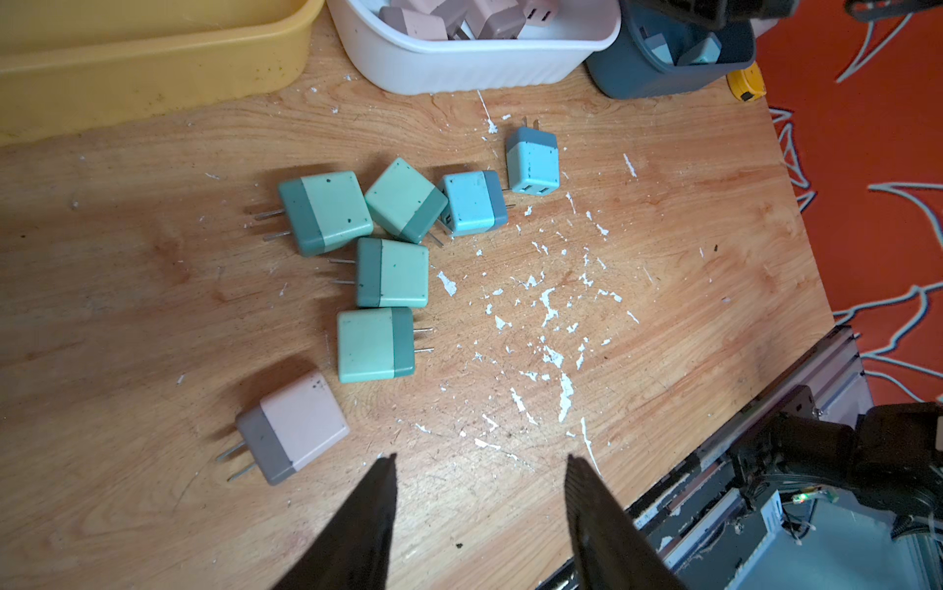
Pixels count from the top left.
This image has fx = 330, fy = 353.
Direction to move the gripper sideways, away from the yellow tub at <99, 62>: right.
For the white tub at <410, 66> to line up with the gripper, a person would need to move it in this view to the right.
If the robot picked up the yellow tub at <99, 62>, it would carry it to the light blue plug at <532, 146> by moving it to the right in the frame.
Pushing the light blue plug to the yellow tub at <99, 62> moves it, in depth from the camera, closer
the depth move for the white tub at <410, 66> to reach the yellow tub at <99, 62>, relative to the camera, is closer
